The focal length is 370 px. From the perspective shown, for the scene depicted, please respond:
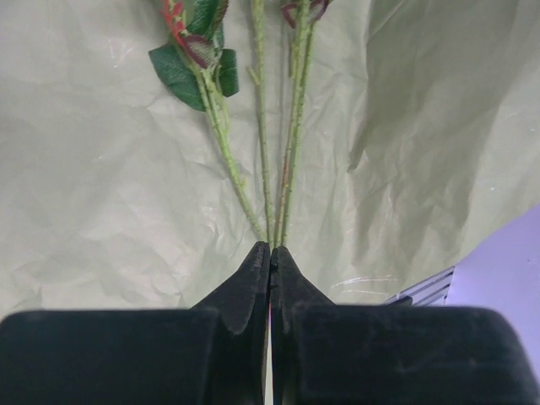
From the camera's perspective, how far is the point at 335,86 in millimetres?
372

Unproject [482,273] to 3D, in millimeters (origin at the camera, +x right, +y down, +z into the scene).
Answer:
(454, 153, 768)

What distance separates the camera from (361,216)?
0.450 m

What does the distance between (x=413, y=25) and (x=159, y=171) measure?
0.876 ft

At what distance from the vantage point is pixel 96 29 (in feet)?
0.709

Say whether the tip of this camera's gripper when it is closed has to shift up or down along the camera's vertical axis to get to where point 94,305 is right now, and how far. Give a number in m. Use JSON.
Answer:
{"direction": "down", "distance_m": 0.050}

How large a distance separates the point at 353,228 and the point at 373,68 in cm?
18.9

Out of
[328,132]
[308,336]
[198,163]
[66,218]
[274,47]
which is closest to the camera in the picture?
[308,336]

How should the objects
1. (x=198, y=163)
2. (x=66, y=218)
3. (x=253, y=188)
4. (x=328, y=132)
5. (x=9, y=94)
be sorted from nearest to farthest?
(x=9, y=94)
(x=66, y=218)
(x=198, y=163)
(x=253, y=188)
(x=328, y=132)

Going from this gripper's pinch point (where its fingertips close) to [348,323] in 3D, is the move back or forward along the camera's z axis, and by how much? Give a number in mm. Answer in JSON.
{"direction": "back", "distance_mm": 117}

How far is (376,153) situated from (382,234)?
0.347ft

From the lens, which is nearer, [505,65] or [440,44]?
[505,65]

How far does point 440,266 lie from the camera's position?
0.436 meters

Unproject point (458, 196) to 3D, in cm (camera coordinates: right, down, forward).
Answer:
(19.8, -0.7, 37.9)

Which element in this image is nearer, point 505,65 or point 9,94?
point 9,94

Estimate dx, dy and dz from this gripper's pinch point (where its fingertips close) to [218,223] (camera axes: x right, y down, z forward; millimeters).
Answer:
(-43, -1, 160)

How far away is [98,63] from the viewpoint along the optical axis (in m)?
0.221

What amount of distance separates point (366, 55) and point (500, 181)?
0.190 metres

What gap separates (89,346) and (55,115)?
22.1 centimetres

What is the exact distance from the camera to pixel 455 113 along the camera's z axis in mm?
336

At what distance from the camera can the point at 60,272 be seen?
0.766ft

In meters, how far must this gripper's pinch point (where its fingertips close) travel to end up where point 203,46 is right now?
0.146

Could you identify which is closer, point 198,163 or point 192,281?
point 198,163

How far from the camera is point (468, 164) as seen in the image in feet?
1.164

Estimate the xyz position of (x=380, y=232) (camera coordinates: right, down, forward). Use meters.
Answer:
(0.136, 0.037, 0.447)

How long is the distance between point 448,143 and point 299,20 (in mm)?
186

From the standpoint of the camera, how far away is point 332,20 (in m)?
0.343
